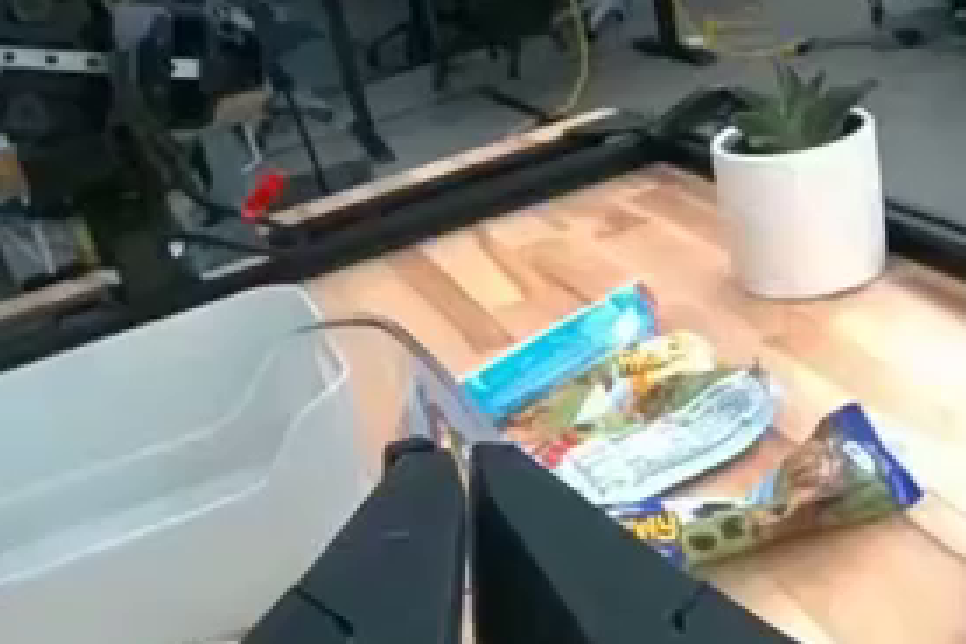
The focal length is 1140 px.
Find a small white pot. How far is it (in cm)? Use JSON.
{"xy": [806, 208], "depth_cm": 52.6}
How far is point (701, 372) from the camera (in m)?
0.46
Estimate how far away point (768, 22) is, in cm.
474.6
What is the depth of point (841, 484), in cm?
37.5
